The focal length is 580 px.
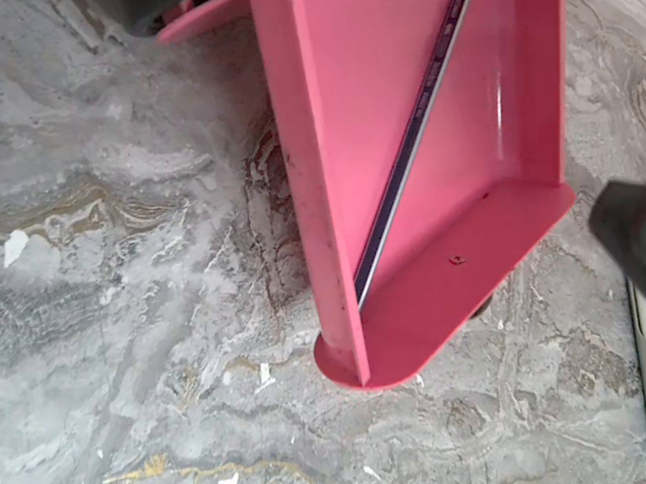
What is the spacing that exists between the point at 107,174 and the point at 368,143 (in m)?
0.106

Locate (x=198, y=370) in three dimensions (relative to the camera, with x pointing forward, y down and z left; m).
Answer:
(0.240, 0.050, 0.053)

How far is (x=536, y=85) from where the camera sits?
301mm

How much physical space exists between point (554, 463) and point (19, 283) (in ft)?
1.153

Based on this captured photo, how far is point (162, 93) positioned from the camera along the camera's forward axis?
234 millimetres

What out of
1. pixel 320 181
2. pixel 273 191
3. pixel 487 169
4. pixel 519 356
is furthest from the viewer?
pixel 519 356

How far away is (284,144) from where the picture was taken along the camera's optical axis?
199 mm

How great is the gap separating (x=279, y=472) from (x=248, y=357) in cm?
5.1

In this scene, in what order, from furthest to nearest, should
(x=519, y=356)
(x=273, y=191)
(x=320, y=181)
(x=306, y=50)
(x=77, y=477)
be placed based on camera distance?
(x=519, y=356) → (x=273, y=191) → (x=77, y=477) → (x=320, y=181) → (x=306, y=50)

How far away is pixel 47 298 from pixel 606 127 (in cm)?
43.7

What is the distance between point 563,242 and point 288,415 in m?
0.255

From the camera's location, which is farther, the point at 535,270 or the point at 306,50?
the point at 535,270

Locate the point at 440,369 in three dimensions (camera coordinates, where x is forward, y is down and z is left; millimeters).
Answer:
(335, 66, -64)

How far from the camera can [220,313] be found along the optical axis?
0.813ft

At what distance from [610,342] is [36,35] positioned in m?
0.435

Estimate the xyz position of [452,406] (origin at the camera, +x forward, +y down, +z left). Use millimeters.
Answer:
(340, 86, -71)

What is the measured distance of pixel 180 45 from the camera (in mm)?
240

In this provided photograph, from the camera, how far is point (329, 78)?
0.217 m

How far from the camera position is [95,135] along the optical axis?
8.51 inches

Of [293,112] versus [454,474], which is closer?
[293,112]

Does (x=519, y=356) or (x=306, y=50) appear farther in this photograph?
(x=519, y=356)

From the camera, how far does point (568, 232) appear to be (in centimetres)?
43.2

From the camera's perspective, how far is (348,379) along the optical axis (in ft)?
0.753
